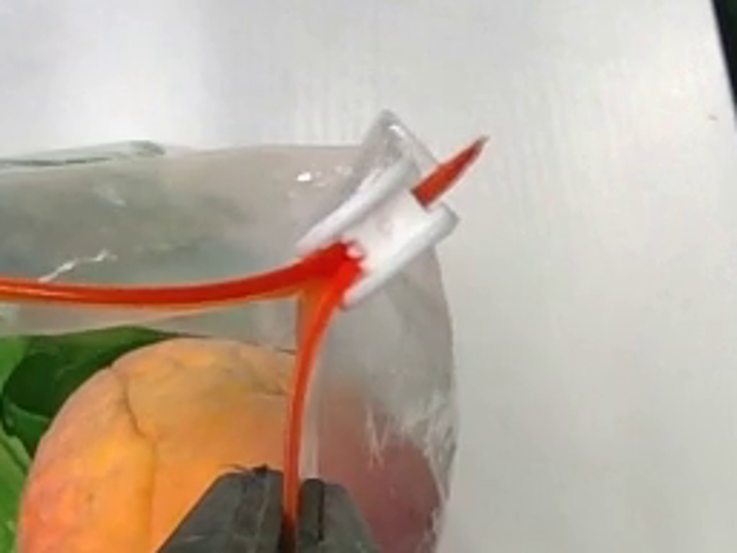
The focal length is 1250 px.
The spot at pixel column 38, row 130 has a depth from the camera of 40.4 cm.
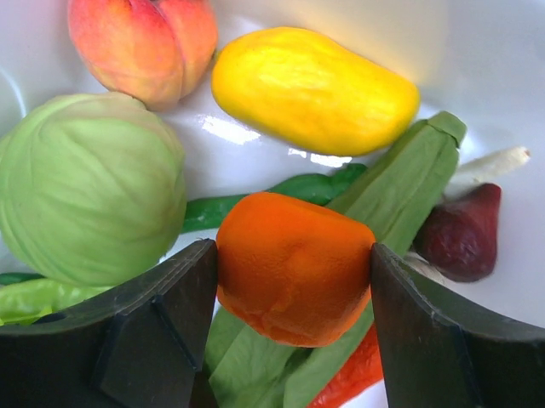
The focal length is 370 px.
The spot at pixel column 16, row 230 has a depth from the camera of 16.8 cm.
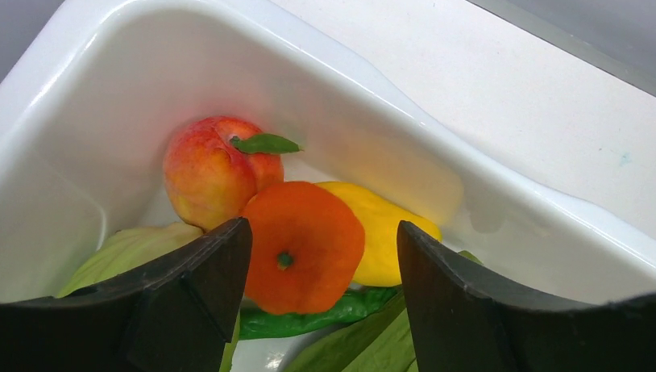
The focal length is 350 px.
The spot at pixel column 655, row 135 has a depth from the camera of 34.8 cm.
